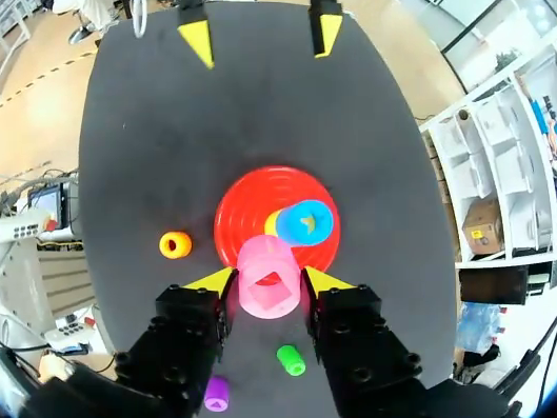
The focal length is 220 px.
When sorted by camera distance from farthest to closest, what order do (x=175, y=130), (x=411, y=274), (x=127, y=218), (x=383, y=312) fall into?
(x=411, y=274) > (x=383, y=312) > (x=175, y=130) > (x=127, y=218)

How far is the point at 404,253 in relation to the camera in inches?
14.17

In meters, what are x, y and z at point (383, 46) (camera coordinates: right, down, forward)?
(1.028, -1.534, 1.538)

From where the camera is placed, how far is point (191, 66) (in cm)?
31.1

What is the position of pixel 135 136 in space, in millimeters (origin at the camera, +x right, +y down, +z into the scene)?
(-218, -106, 274)

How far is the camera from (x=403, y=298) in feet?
1.141

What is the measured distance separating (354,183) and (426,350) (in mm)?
435

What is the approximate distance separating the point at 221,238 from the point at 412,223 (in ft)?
1.125

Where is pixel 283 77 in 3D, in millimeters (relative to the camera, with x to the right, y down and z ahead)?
(10, -236, 350)

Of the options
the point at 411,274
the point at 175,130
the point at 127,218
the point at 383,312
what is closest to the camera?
the point at 127,218

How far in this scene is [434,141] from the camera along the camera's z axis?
1.263 metres

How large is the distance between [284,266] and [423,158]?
1.512 feet

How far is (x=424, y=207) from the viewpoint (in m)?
0.388

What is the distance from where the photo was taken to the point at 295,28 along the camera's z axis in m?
0.382

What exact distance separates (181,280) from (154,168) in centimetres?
15.9

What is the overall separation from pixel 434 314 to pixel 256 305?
480 mm

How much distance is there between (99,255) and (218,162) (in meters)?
0.229

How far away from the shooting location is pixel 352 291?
0.080 meters

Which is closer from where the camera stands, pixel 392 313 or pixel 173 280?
pixel 173 280

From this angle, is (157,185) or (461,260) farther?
(461,260)

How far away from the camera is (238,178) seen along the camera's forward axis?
0.305 meters

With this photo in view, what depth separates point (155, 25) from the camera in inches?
11.87

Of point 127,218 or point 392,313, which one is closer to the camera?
point 127,218
